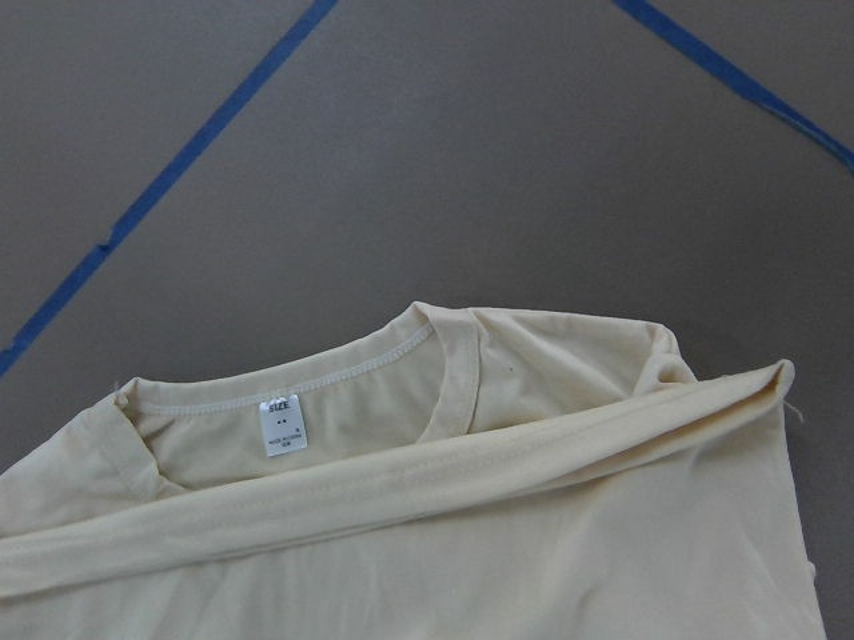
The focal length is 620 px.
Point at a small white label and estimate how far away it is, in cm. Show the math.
Location: (283, 427)
Endpoints: (277, 399), (288, 451)
Apparent span = sqrt((288 - 277)^2 + (451 - 399)^2) = 53 px
Real span: about 2.6 cm
Distance from the camera = focal length * real span / apparent span = 620 * 2.6 / 53 = 30.4 cm
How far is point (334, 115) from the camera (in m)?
0.314
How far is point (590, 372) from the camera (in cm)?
28.1
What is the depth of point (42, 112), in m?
0.339
